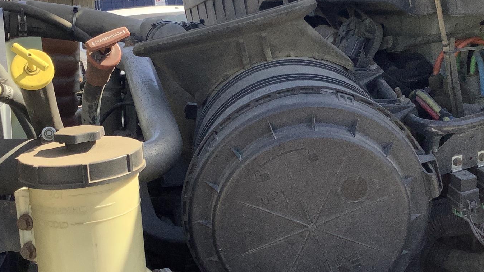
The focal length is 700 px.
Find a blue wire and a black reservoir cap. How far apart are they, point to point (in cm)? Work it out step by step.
Blue wire: at (481, 72), depth ≈ 119.0 cm
Black reservoir cap: at (80, 159), depth ≈ 81.5 cm
Gap in the image plane ≈ 61.0 cm
Depth gap = 119.0 - 81.5 = 37.5 cm
Straight-line distance = √(gap in the image plane² + depth gap²) = √(61.0² + 37.5²) = 71.6 cm
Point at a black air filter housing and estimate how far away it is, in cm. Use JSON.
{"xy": [304, 190], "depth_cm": 99.1}
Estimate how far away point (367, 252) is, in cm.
103.1
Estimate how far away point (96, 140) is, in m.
0.856
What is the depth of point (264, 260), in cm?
102.1
